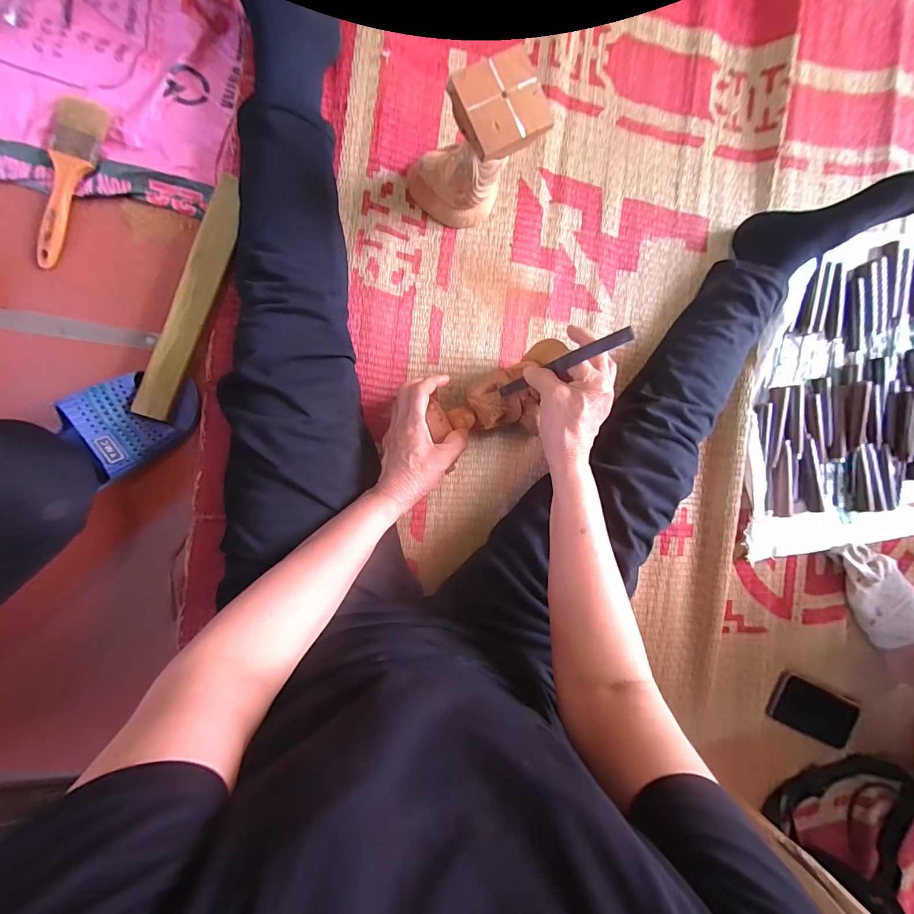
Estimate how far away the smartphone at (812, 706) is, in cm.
63.0
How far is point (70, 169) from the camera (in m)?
0.425
